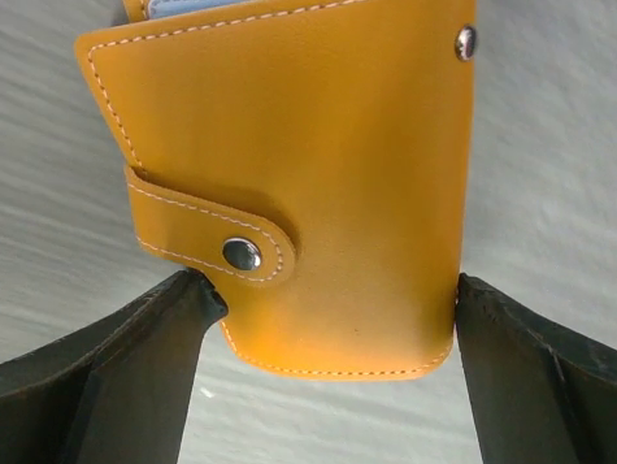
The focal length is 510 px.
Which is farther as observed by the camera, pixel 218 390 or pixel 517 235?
pixel 218 390

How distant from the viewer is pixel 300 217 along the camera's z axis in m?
0.118

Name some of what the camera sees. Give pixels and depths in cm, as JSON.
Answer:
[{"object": "card holder", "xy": [312, 165], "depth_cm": 11.1}]

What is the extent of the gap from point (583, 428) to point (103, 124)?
12.0 centimetres

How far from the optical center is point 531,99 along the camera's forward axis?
13.1cm

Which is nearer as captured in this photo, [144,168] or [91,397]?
[91,397]

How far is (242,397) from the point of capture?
187mm

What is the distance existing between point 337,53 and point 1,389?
0.077 meters

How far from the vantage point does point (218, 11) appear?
99 mm

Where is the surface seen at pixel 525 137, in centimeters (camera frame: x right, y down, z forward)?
(6.0, -2.6, 13.8)

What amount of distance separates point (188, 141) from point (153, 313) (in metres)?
0.038

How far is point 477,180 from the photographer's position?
0.144 m

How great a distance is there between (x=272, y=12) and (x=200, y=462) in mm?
177

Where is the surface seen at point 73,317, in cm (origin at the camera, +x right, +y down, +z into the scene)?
(-7.2, 2.6, 16.2)

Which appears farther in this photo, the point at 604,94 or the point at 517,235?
the point at 517,235

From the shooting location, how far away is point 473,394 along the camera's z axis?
0.409 ft

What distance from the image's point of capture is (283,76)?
10.2cm

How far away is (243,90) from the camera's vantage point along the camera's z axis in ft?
0.345
